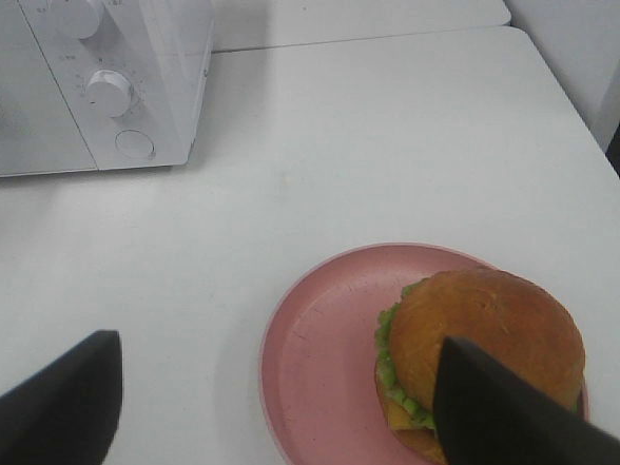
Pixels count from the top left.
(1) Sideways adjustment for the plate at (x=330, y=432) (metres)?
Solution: 0.034 m to the right
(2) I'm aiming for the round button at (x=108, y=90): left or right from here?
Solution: left
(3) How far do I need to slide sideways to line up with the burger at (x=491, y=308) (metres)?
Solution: 0.108 m to the right
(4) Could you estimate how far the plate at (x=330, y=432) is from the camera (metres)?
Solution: about 0.339 m
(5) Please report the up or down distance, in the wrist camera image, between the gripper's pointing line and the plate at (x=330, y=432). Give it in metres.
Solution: 0.168 m down
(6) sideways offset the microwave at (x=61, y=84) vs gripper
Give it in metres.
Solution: 0.186 m to the left
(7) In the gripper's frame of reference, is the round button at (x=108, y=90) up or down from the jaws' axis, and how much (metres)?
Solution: 0.026 m up
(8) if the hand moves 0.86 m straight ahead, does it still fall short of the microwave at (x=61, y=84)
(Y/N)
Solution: N
